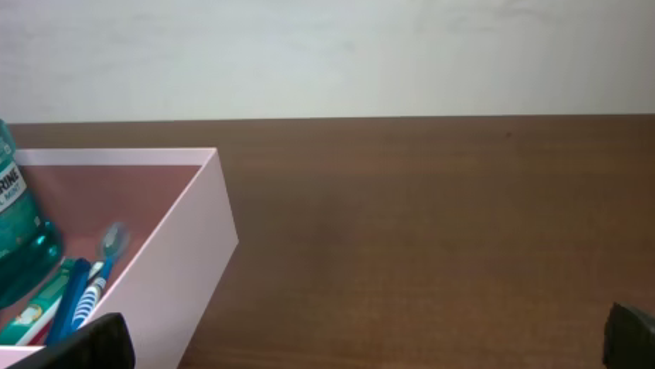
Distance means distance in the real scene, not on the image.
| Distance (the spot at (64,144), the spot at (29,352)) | 49.8 cm |
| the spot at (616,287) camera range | 32.3 cm |
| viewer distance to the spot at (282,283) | 36.0 cm |
